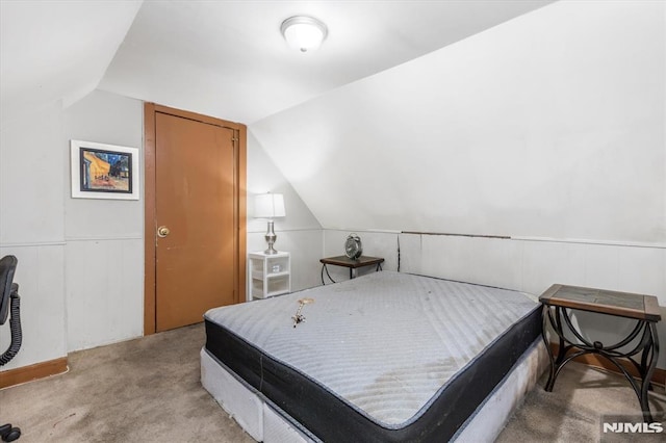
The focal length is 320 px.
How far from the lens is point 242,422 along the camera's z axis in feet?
5.44

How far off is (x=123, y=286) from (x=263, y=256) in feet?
4.21

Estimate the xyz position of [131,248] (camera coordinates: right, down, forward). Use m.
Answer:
(-1.80, 0.24, 2.89)

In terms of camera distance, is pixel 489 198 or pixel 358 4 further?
pixel 489 198

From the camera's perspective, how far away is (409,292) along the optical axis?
2582mm

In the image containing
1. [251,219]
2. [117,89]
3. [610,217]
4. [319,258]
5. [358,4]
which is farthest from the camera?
[319,258]

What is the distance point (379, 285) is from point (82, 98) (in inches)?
114

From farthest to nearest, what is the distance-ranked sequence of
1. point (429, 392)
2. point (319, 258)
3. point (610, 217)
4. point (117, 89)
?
point (319, 258)
point (117, 89)
point (610, 217)
point (429, 392)

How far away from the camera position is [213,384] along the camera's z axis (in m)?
1.92

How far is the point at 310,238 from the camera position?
4.39 metres

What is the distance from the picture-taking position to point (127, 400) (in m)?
1.93

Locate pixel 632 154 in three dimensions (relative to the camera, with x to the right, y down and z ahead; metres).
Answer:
(1.81, -0.41, 1.95)

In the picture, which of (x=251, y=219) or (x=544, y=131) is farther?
(x=251, y=219)

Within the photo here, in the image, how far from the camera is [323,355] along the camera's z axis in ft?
4.81

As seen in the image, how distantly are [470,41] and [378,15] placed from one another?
60 cm

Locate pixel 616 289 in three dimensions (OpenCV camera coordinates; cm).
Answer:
(206, 50, 235)

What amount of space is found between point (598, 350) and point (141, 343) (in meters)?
3.40

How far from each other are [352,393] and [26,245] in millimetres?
2381

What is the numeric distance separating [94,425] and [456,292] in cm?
244

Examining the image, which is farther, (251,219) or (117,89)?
(251,219)

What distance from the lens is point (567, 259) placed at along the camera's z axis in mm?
2561

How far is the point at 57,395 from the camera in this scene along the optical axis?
198 cm

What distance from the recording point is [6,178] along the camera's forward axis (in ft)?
6.86
